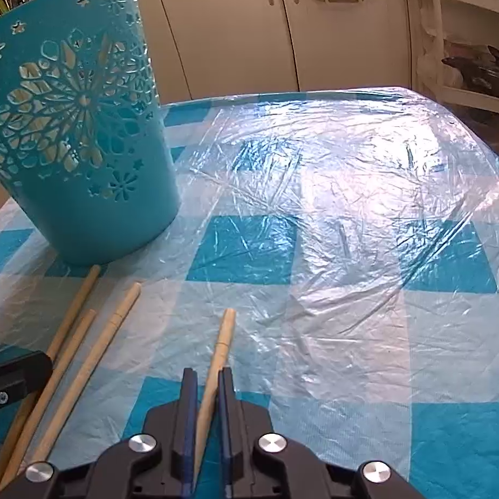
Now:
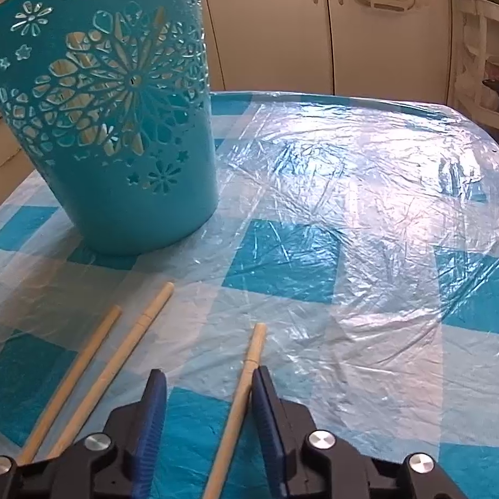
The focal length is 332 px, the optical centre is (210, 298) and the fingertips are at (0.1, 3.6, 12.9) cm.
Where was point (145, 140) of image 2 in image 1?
[102, 153]
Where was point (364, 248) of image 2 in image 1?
[320, 229]
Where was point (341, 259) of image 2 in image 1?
[298, 242]
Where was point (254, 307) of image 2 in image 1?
[217, 295]
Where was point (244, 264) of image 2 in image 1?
[206, 257]
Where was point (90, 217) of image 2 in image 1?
[60, 231]
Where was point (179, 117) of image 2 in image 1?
[130, 128]
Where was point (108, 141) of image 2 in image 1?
[67, 158]
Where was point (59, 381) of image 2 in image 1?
[42, 384]
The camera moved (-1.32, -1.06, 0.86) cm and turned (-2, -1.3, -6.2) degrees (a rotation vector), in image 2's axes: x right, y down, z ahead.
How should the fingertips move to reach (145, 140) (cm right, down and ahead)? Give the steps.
In image 1: (102, 153)
Lens distortion: too large to triangulate
Depth ≈ 14.1 cm
Right of the camera ≈ -3.0 cm
Down from the camera ≈ -7.4 cm
From the fingertips = (right, down, depth) − fingertips = (-3.0, -7.4, 14.1) − (0.1, 3.6, 12.9) = (-3.1, -11.0, 1.2) cm
Would closing now pinch that exact spot? no
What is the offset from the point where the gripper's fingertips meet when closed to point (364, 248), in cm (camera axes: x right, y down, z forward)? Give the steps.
In image 1: (320, 229)
Lens distortion: too large to triangulate
Depth ≈ 16.4 cm
Right of the camera ≈ 8.3 cm
Down from the camera ≈ -2.7 cm
From the fingertips = (right, down, depth) − fingertips = (8.3, -2.7, 16.4) − (0.1, 3.6, 12.9) = (8.2, -6.3, 3.5) cm
Would closing now pinch that exact spot? no
